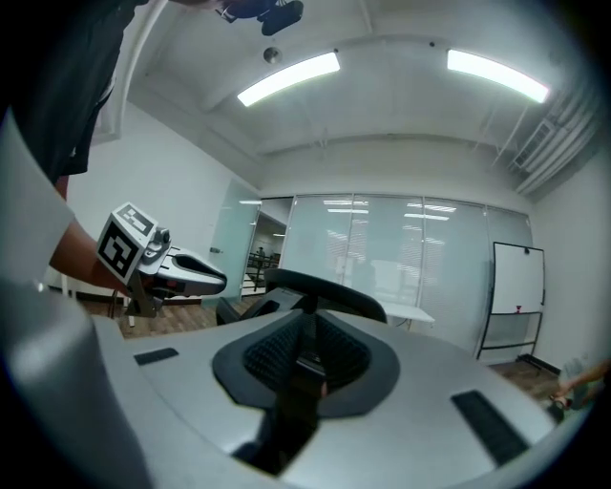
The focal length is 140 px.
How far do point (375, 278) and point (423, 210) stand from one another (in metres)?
1.181

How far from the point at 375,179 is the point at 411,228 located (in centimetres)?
96.1

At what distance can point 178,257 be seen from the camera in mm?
187

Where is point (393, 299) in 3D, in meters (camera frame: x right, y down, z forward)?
(1.107, 0.727, 1.605)

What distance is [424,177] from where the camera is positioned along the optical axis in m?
1.730

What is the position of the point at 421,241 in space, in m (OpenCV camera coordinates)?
(1.521, -0.016, 1.620)

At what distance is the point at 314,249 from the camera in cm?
224.4

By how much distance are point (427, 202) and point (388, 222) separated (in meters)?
0.662

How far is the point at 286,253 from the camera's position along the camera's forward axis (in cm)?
243.0

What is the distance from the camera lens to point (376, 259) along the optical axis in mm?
1830

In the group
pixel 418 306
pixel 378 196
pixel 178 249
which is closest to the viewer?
pixel 178 249

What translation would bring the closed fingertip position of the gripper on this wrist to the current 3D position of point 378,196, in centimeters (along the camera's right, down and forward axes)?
(110.1, -75.7, 190.9)

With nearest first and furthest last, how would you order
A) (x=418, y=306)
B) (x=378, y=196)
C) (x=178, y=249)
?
(x=178, y=249) → (x=418, y=306) → (x=378, y=196)

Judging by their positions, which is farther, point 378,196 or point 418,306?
point 378,196

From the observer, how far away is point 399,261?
5.553ft

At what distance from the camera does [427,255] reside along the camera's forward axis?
60.73 inches

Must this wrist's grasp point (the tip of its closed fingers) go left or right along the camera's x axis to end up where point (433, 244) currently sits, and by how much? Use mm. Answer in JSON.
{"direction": "right", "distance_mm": 1668}

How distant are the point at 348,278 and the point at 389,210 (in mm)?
1143

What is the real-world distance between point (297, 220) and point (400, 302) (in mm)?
2016

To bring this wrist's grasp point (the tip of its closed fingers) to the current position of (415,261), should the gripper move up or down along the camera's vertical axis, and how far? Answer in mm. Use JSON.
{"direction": "down", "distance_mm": 191}

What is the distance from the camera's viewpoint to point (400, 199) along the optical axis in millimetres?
1862

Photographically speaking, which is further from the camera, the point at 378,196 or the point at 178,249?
the point at 378,196

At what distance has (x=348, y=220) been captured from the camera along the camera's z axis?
6.999ft

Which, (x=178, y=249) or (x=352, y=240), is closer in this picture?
(x=178, y=249)

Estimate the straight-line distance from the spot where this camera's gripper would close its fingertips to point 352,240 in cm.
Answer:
204.7

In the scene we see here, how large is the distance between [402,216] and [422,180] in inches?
27.78

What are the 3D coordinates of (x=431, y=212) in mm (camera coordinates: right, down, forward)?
(1728, -416, 1622)
